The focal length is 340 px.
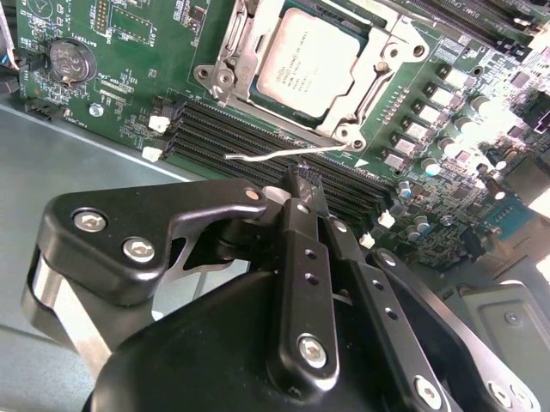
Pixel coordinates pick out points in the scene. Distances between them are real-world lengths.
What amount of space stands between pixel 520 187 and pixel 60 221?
0.716 ft

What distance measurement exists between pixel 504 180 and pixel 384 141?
0.254 ft

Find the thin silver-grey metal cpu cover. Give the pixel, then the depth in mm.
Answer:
(230, 64), 173 mm

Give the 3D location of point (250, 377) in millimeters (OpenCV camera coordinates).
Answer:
(-4, 32, 62)

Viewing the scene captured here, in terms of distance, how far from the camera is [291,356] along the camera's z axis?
62 mm

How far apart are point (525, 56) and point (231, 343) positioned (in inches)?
6.59

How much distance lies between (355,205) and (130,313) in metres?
0.172

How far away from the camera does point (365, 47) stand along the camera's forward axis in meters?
0.160

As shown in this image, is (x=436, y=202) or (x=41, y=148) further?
(x=436, y=202)

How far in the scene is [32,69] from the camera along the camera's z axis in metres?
0.178

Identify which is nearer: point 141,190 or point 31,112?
point 141,190

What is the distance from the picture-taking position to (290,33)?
15.8 centimetres

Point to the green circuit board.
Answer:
[130, 51]

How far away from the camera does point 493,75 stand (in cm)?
16.9

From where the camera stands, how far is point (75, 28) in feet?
0.565

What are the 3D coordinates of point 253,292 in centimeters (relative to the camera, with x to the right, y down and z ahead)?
(-0.5, 2.2, 8.3)

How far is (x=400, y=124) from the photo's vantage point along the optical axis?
0.188 meters

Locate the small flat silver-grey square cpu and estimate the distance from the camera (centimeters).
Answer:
(305, 64), 16.5 centimeters

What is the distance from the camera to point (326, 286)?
85mm

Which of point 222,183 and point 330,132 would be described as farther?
point 330,132
